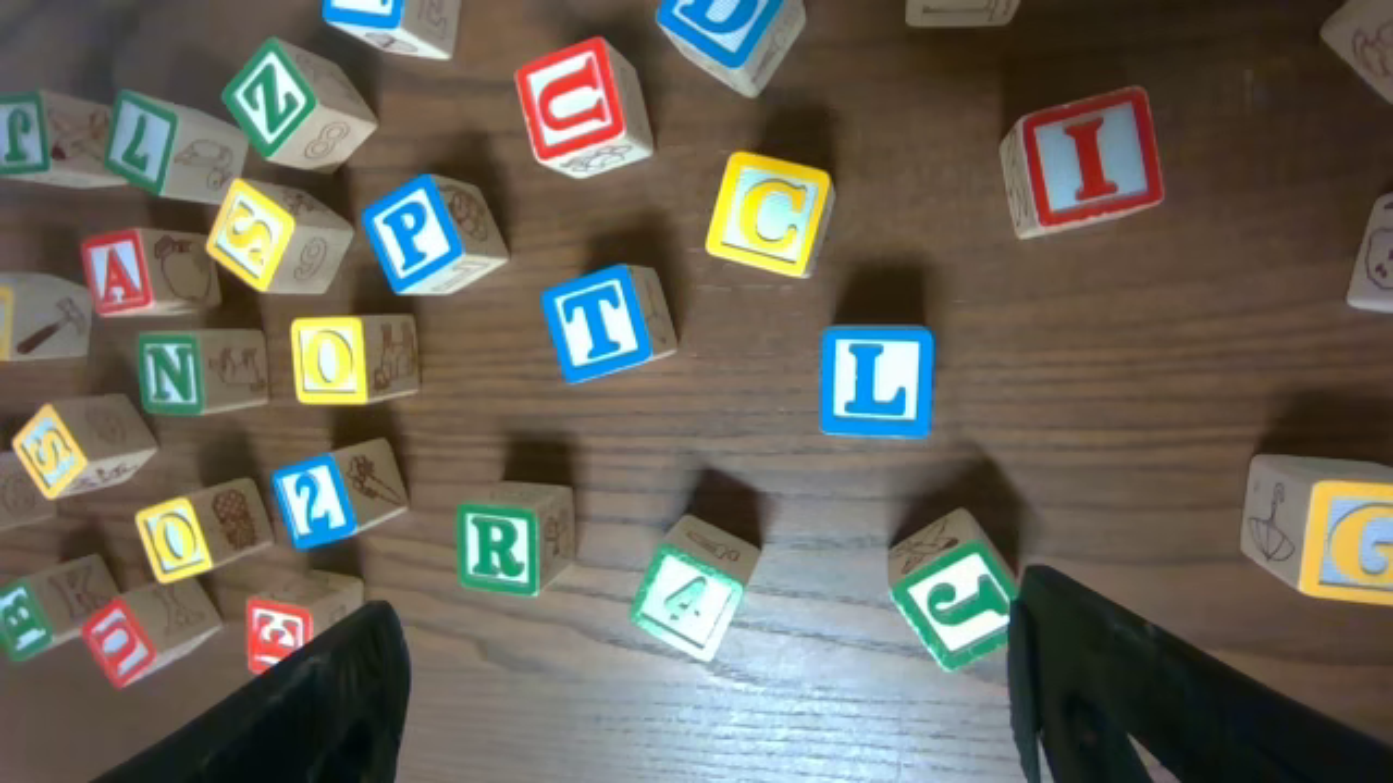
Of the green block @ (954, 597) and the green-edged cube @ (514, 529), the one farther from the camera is the green-edged cube.
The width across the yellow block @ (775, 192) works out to 3.0 centimeters.
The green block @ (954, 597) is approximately 3.0 centimeters in width.
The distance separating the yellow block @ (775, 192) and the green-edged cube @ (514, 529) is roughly 13.4 centimeters.
